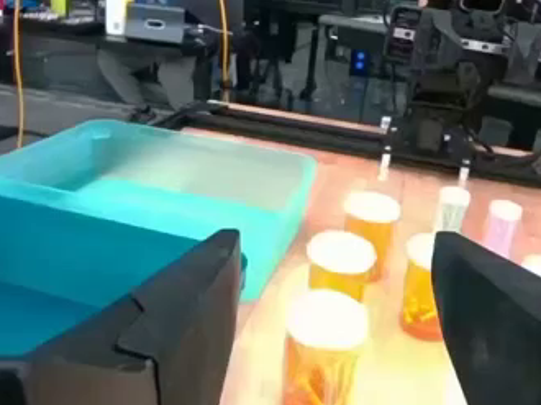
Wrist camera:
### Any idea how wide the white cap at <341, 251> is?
49 mm

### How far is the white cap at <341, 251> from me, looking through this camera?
388 mm

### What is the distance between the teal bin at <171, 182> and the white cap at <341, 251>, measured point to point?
267 mm

